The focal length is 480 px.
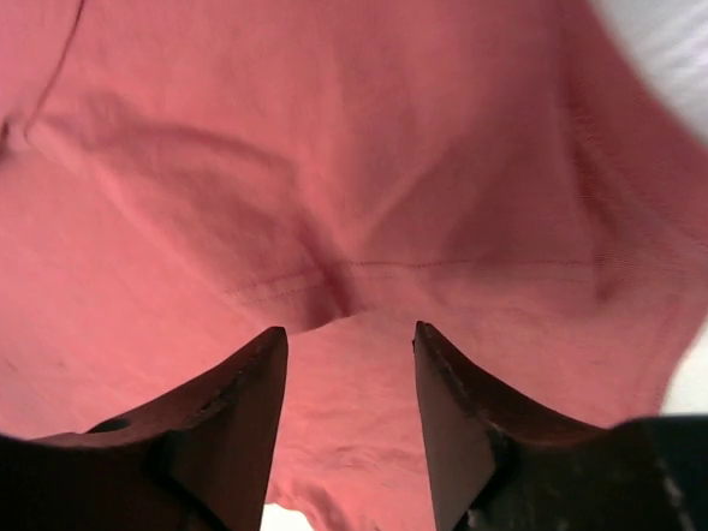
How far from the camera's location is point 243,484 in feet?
0.320

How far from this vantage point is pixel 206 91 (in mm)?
158

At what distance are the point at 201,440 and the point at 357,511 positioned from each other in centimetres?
26.3

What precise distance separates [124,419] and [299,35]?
0.359 feet

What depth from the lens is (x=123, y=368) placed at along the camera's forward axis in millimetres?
307

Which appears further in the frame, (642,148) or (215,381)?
(642,148)

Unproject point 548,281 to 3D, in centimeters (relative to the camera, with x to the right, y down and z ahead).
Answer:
(6.2, 0.5, 14.8)

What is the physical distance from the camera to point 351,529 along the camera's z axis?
316 millimetres

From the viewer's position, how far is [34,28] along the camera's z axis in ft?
0.545

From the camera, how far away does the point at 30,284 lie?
288mm

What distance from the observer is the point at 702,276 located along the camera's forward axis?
0.130 metres

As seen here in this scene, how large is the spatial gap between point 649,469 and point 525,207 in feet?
0.381

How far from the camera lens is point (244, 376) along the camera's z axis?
0.100 metres

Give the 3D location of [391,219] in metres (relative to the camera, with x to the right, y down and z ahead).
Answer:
(0.013, -0.015, 0.159)

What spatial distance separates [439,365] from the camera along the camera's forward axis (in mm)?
106

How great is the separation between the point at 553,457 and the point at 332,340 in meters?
0.171

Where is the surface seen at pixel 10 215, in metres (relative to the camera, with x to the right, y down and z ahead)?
(-0.180, -0.026, 0.251)

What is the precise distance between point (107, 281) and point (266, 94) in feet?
0.523

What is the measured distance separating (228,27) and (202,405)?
0.367ft

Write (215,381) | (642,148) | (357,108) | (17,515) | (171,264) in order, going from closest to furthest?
(17,515) → (215,381) → (642,148) → (357,108) → (171,264)

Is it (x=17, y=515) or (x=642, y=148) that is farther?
(x=642, y=148)

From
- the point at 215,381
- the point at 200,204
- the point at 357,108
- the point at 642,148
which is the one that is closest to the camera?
the point at 215,381
